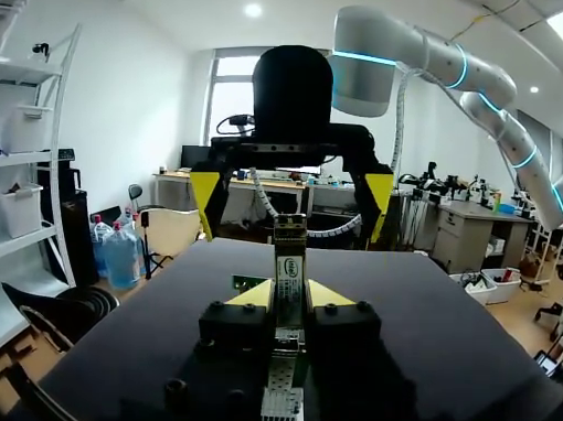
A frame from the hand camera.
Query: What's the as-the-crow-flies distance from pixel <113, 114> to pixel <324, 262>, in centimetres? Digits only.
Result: 234.0
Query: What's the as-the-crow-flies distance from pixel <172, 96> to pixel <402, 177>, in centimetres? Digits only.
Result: 303.0
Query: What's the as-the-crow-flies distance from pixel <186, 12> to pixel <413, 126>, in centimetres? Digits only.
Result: 316.5
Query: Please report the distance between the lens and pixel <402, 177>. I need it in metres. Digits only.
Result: 2.265
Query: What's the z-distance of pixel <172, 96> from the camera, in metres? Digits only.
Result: 2.584
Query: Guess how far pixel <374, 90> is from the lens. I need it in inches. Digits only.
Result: 10.8
